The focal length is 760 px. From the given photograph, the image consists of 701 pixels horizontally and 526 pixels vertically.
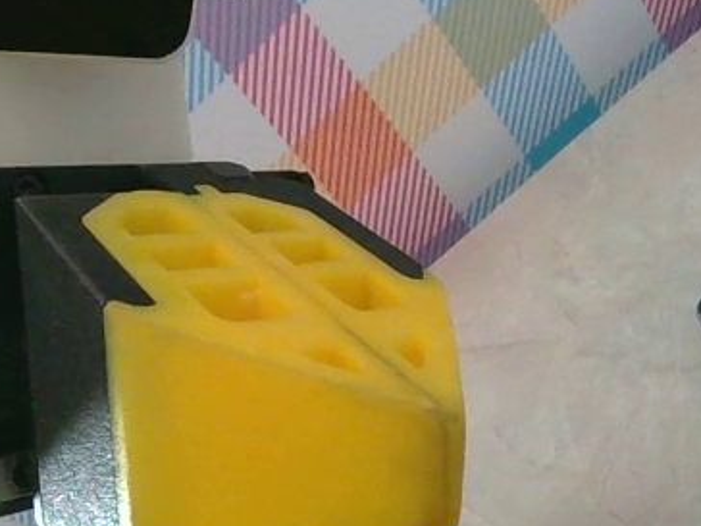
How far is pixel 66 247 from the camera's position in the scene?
0.299 ft

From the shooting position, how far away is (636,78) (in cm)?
81.4

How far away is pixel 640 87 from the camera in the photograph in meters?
0.732

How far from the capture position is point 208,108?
26.85 inches

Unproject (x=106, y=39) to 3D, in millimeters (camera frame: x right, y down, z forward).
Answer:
(-42, -38, 128)

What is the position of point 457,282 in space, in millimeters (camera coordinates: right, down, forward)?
(94, 18, 693)

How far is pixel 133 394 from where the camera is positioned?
3.09 inches

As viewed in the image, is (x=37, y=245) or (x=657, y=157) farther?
(x=657, y=157)

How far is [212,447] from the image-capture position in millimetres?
79

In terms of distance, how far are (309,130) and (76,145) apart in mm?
583

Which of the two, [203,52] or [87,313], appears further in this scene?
[203,52]

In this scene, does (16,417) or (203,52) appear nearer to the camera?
(16,417)

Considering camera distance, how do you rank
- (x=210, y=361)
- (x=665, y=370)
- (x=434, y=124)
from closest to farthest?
(x=210, y=361) < (x=665, y=370) < (x=434, y=124)

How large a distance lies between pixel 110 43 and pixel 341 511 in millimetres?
91

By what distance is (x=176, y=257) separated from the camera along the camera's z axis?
0.319ft

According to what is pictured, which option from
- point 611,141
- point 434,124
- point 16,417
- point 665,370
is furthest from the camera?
point 434,124

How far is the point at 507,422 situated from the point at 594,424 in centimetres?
6.4

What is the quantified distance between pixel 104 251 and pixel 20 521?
15.63 inches

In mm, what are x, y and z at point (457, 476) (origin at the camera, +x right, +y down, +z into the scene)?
(11, 22, 79)

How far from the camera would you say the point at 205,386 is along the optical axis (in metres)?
0.078

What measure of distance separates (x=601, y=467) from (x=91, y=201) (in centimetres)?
42.0

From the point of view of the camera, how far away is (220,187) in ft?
0.406
